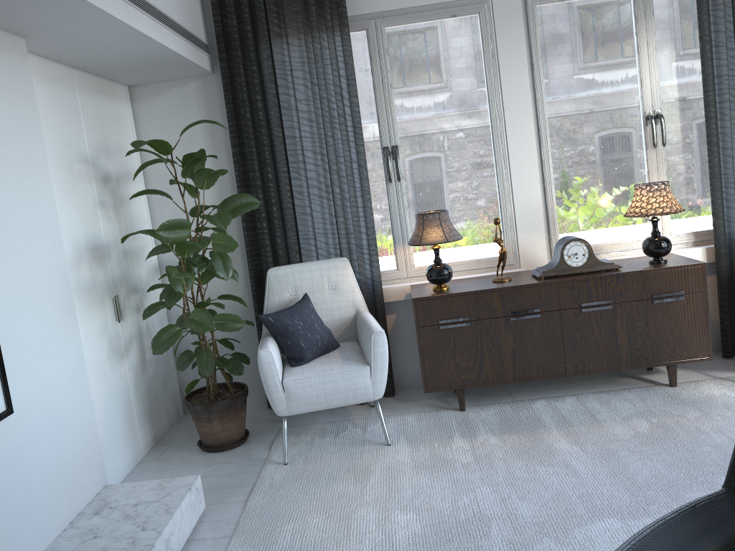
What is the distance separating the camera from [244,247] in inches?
141

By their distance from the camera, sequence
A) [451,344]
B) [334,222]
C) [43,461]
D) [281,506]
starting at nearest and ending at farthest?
[43,461], [281,506], [451,344], [334,222]

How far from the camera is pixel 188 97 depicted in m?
3.51

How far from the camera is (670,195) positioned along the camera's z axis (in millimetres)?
3051

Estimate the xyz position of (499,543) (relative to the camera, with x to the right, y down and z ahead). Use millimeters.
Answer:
(420, 936, 2028)

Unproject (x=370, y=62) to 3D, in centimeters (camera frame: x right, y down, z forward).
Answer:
(1, -102, 345)

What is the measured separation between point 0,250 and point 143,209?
149 centimetres

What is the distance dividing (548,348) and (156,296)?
6.92 ft

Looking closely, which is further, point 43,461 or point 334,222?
point 334,222

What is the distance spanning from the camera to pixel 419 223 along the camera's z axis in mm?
3137

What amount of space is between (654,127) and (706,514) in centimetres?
249

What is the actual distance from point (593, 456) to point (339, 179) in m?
1.80

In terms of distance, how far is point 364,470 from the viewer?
2.68 m

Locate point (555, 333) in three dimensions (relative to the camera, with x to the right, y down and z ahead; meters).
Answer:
(0.91, 0.40, 3.08)

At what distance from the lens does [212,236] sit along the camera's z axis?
2872mm

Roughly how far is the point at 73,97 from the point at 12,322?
1249 mm

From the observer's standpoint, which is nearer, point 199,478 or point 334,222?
point 199,478

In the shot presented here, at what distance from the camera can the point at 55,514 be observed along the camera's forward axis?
2.16 m

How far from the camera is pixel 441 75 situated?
3.46 meters

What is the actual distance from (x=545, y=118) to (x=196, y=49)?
1.86m

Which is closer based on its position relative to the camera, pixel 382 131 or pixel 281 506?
pixel 281 506

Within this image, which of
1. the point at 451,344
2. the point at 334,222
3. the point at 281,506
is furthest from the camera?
the point at 334,222

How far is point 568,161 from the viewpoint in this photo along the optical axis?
349cm
